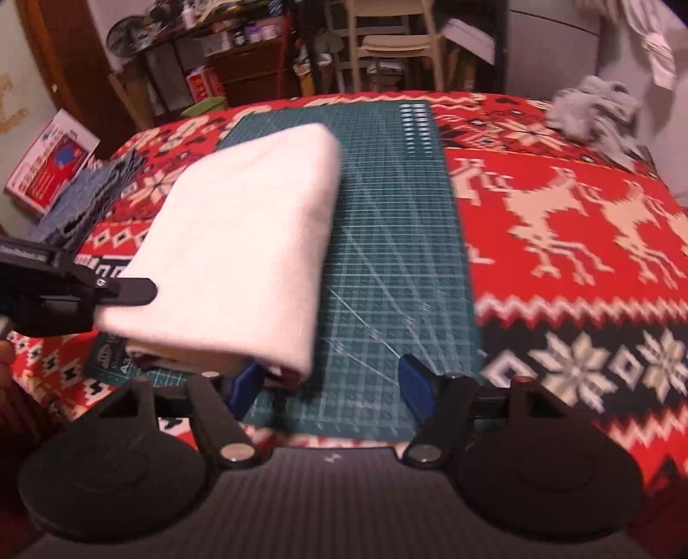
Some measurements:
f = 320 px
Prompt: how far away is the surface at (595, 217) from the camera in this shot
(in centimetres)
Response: ~22.0 cm

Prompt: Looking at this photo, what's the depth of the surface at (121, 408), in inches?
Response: ~2.6 in

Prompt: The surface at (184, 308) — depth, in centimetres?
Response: ~17.2 cm

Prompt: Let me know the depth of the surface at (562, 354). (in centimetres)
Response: ~15.9 cm

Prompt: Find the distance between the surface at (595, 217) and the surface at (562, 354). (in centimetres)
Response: ~16.2 cm

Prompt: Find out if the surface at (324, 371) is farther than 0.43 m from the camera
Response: no

